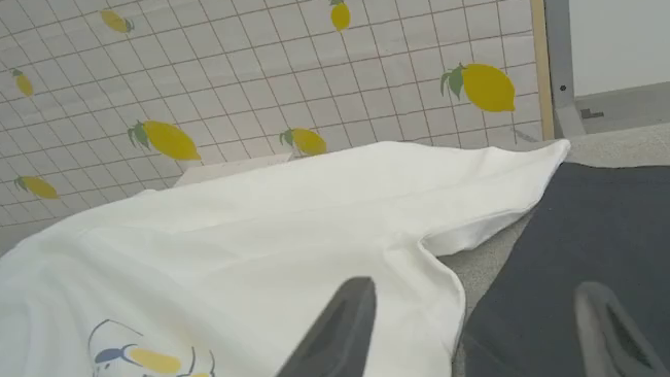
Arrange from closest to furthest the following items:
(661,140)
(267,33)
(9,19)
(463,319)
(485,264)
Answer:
(463,319)
(485,264)
(661,140)
(267,33)
(9,19)

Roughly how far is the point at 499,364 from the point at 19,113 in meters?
1.05

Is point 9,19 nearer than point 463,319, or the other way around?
point 463,319

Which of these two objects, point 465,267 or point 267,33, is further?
point 267,33

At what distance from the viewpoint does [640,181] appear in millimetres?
264

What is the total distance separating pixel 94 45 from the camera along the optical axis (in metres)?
0.92

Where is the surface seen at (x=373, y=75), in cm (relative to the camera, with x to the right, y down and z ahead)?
(6.1, -17.3, 81.8)

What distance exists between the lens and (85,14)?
893mm

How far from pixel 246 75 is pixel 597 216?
711 millimetres

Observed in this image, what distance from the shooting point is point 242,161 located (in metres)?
0.97

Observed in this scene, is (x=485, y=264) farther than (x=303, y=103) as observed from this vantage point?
No

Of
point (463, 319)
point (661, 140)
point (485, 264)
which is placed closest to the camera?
point (463, 319)

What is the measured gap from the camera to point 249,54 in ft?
2.81

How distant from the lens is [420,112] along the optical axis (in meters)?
0.83

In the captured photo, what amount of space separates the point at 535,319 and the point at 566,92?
2.638 feet

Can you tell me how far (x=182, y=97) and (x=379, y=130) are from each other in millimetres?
328

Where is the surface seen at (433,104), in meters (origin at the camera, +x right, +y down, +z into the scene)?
(0.157, -0.134, 0.816)

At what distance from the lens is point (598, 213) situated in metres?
0.25

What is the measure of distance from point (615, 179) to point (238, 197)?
233 millimetres

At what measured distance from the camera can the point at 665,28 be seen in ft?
2.63

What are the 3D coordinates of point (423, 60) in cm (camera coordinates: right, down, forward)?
(13.4, -19.2, 78.1)

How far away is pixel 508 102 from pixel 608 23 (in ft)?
0.83

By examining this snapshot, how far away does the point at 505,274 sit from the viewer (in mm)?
238
